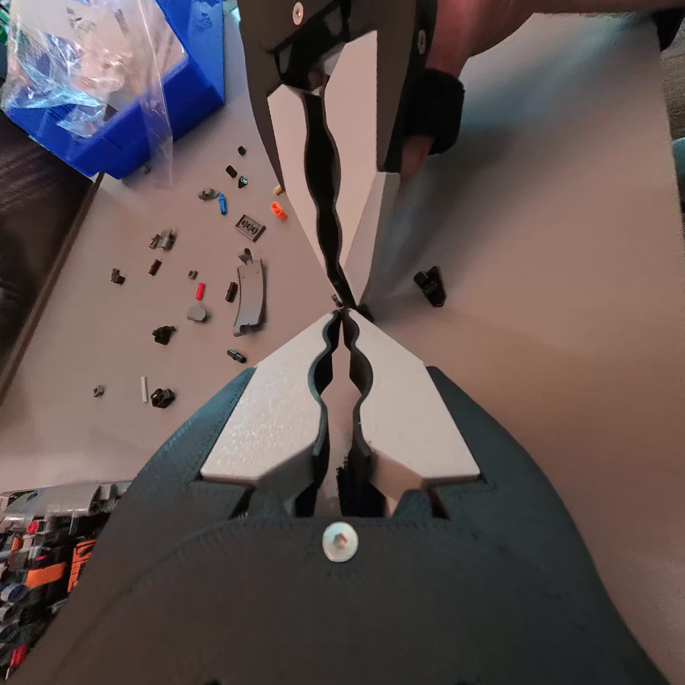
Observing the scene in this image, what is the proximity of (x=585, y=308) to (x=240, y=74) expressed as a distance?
422 millimetres

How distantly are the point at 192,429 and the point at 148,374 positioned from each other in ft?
0.69

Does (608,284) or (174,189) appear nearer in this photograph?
(608,284)

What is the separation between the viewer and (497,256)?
0.15 meters

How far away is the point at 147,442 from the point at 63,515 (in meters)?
0.06

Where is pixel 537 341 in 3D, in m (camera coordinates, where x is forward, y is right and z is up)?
(0.135, 0.092, 0.001)

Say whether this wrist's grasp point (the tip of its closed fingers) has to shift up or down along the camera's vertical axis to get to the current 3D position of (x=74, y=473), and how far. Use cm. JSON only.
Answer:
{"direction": "down", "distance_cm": 12.7}

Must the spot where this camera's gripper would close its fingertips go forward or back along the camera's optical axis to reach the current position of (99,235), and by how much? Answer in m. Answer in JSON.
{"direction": "forward", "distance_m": 0.212}

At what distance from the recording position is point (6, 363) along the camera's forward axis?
0.36 meters

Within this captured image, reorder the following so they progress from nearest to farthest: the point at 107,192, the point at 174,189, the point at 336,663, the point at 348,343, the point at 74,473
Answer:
the point at 336,663 → the point at 348,343 → the point at 74,473 → the point at 174,189 → the point at 107,192

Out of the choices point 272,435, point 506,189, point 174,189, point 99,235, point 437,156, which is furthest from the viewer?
point 99,235

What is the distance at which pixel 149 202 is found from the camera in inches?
13.12

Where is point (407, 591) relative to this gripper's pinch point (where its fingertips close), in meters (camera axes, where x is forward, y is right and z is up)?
(-0.108, 0.010, -0.053)

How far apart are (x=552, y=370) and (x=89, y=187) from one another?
596 mm

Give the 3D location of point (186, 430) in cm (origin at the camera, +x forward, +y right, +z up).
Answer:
(7.4, -4.0, -2.2)

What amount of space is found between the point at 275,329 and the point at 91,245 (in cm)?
33.5

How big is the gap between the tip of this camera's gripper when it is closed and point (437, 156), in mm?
129

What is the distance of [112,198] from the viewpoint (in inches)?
14.89

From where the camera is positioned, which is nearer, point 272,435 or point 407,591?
point 407,591

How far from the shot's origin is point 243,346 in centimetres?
21.0

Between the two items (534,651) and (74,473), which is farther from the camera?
(74,473)

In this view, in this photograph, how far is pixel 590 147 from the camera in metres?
0.15

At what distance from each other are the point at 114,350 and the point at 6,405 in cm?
19.1

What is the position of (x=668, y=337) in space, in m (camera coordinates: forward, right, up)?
(0.116, 0.132, 0.002)

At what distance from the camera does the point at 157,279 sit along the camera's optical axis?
0.921 feet

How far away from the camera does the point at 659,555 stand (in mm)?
101

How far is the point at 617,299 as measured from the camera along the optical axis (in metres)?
0.13
